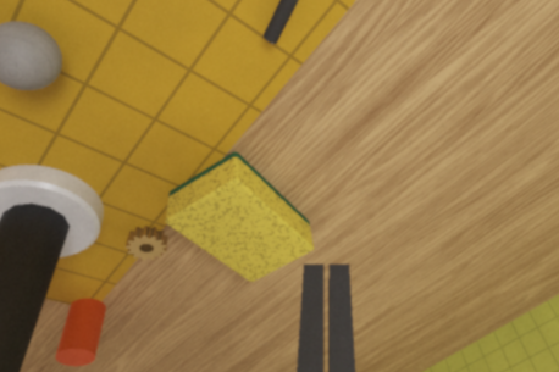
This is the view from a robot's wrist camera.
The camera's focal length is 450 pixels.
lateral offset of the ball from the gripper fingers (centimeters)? For the ball: 17.1 cm left.
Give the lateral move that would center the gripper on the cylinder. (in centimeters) It comes to 23.7 cm left.
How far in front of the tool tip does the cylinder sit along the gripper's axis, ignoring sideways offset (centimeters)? About 20.7 cm along the axis.
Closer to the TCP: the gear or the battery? My pick is the battery.
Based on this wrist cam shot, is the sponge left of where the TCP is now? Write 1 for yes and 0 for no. 1
